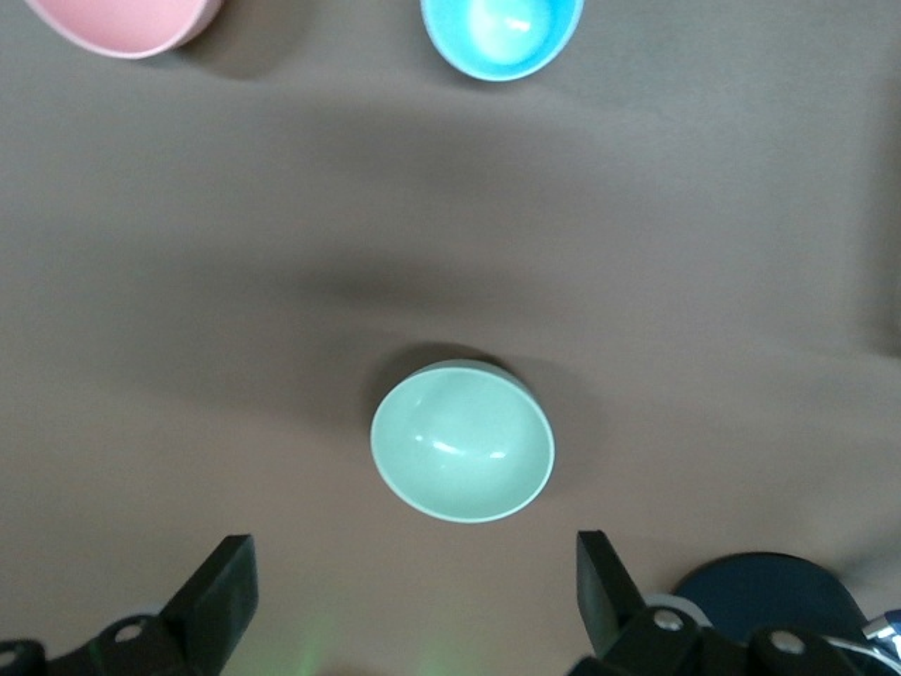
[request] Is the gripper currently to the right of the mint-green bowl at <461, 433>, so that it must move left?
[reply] No.
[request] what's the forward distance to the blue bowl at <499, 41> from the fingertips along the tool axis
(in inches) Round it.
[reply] 8 inches.
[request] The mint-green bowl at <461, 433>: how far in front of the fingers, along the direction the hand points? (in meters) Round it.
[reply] 0.28 meters.
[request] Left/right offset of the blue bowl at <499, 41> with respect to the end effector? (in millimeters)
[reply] Right 41 millimeters.
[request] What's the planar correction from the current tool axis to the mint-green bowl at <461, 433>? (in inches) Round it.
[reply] Right 1 inch, down 2 inches.
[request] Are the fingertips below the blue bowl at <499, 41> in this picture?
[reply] Yes.
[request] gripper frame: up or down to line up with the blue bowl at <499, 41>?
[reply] It's up in the gripper's frame.
